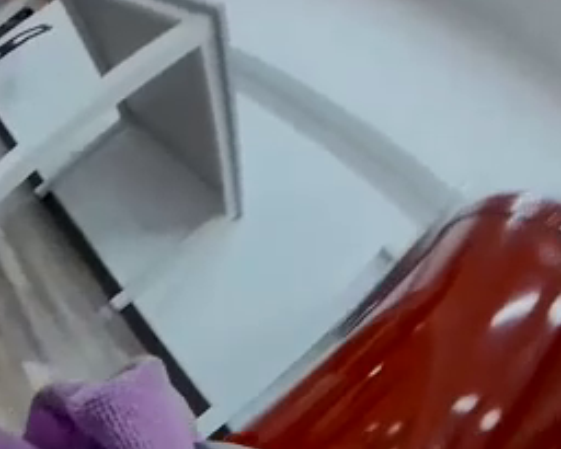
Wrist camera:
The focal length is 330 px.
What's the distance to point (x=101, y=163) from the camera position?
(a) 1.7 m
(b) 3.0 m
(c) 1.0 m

a

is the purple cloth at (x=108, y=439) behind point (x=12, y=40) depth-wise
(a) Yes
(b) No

b

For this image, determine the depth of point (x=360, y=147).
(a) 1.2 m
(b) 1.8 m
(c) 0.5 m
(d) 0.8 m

b

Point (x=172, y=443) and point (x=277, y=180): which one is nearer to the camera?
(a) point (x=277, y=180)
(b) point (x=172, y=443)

b

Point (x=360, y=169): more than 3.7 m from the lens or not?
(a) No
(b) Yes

a

